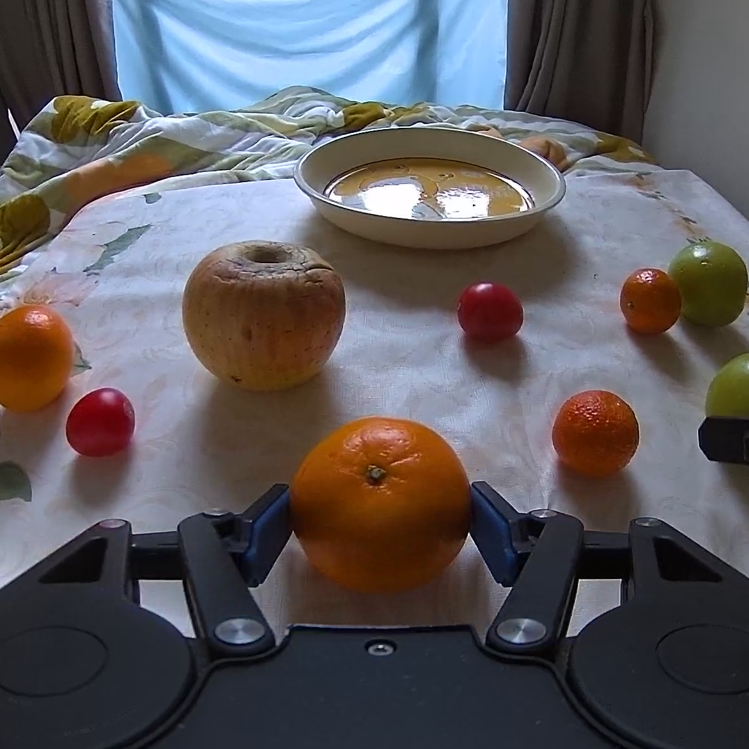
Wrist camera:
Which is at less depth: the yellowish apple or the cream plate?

Going with the yellowish apple.

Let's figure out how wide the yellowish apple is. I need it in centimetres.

I'd estimate 6.7 cm.

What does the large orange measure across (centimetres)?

Just about 5.1 cm.

